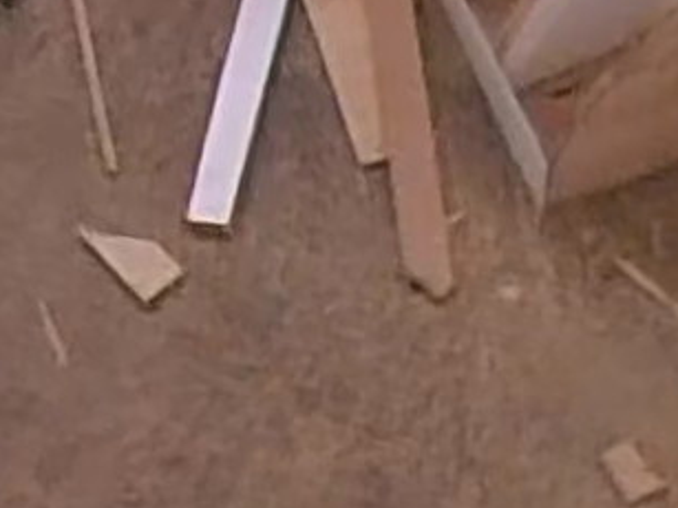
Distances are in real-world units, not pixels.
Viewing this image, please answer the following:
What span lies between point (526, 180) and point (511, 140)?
0.047 m

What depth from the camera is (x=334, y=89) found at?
147.5 cm

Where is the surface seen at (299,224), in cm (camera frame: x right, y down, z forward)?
(-3.7, -2.8, 143.4)

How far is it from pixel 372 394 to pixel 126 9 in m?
0.461

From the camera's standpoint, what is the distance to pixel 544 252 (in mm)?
1426

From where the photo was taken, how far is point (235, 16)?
59.79 inches

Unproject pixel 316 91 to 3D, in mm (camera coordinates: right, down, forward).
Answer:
(-21, -154, 1468)

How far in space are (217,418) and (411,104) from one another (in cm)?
35.2

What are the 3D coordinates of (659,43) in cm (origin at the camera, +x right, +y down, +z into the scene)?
(26.3, -17.3, 127.4)

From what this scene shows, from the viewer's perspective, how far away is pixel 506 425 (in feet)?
4.504

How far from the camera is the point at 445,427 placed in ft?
4.482

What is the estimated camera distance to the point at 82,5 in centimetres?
152.1

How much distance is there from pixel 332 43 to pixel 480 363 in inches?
13.46

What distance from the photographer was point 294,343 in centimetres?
138.5

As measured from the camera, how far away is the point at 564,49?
1.409 m

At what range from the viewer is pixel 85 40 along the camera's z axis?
1.514 m
